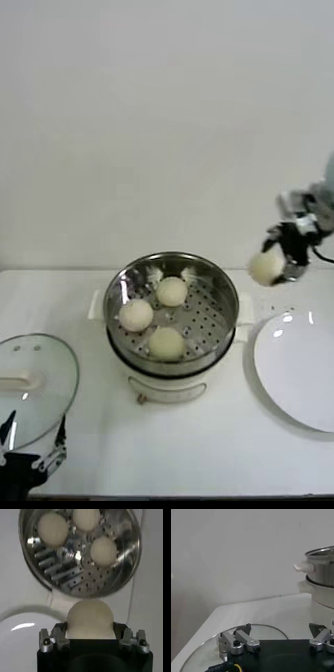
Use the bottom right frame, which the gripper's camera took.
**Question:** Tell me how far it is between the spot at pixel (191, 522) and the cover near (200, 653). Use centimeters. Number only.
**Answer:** 53.3

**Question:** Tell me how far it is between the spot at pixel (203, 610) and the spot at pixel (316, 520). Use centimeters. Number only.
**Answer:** 68.9

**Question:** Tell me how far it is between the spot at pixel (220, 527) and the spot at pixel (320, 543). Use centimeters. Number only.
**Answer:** 44.5

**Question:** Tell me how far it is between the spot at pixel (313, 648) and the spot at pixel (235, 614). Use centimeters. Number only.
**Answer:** 50.4

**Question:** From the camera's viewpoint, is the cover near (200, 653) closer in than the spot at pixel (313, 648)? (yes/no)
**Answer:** no

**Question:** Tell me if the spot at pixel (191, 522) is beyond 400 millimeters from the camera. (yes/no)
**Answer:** yes

